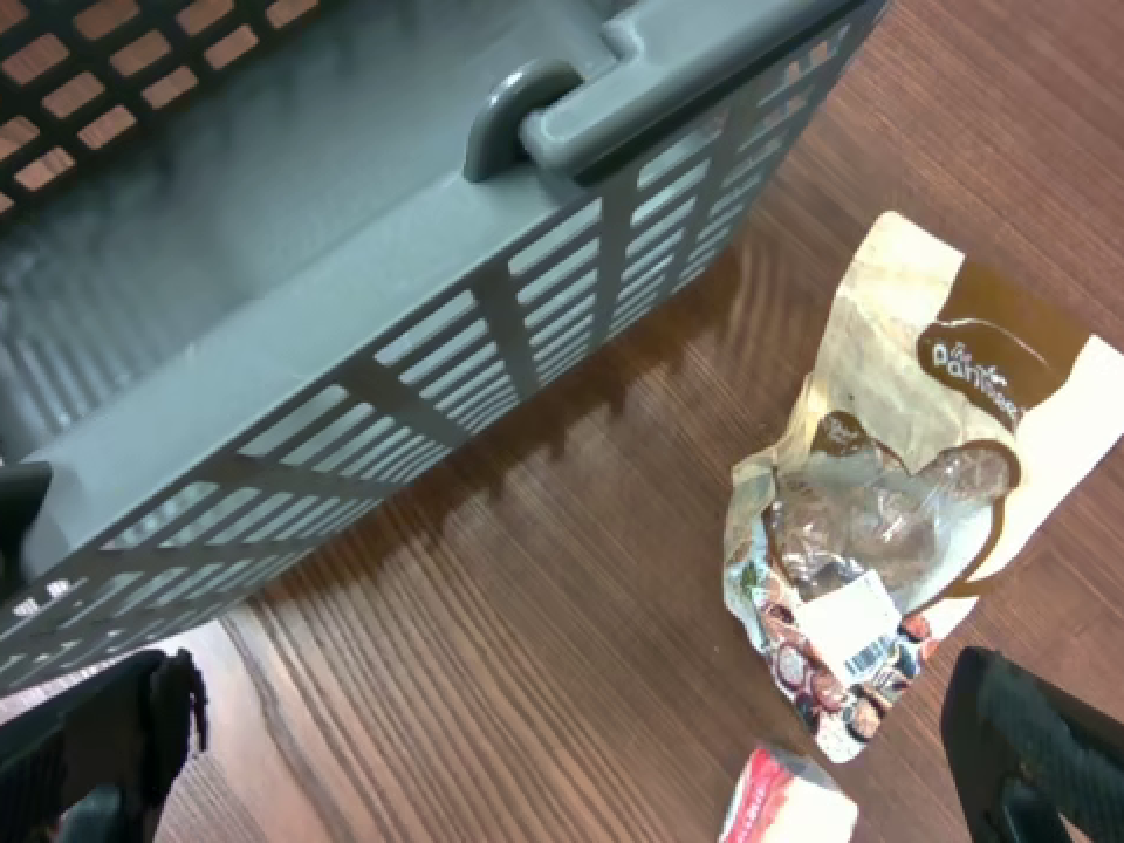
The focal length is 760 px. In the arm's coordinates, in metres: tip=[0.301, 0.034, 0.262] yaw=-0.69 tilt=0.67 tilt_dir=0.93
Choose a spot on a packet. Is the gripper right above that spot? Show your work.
Packet: at (968, 406)
Spot straight below the gripper: (585, 615)
Gap right in the picture ≈ 0.170 m
Gap up in the picture ≈ 0.092 m
Picture right, in the arm's axes = (cos(yaw), sin(yaw)) = (cos(-0.69), sin(-0.69)) = (0.771, -0.637)
Picture up, in the arm's axes = (-sin(yaw), cos(yaw)) = (0.637, 0.771)
Move = gap right × picture right + gap up × picture up = 0.170 × (0.771, -0.637) + 0.092 × (0.637, 0.771) = (0.190, -0.037) m
New position = tip + move = (0.301, 0.034) + (0.190, -0.037) = (0.491, -0.003) m
Distance to move = √(0.190² + (-0.037)²) = 0.194 m
Lined up (within 0.02 m)? 0.194 ≥ 0.02, so no
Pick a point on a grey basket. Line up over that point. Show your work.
Grey basket: at (321, 218)
Spot straight below the gripper: (585, 615)
Gap right in the picture ≈ -0.131 m
Gap up in the picture ≈ 0.193 m
Picture right, in the arm's axes = (cos(yaw), sin(yaw)) = (cos(-0.69), sin(-0.69)) = (0.771, -0.637)
Picture up, in the arm's axes = (-sin(yaw), cos(yaw)) = (0.637, 0.771)
Move = gap right × picture right + gap up × picture up = -0.131 × (0.771, -0.637) + 0.193 × (0.637, 0.771) = (0.022, 0.232) m
New position = tip + move = (0.301, 0.034) + (0.022, 0.232) = (0.323, 0.266) m
Distance to move = √(0.022² + 0.232²) = 0.233 m
Already lined up (within 0.02 m)? 0.233 ≥ 0.02, so no
